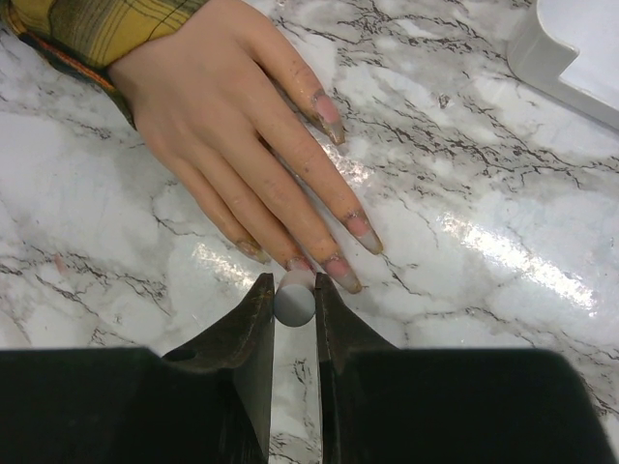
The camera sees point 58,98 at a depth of 22.2cm.
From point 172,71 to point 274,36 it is 4.9cm.
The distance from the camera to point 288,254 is 18.3cm.
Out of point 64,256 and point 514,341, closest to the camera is point 514,341.
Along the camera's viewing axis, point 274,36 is 17.6cm out.
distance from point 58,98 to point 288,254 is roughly 17.0cm
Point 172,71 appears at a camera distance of 17.0cm.
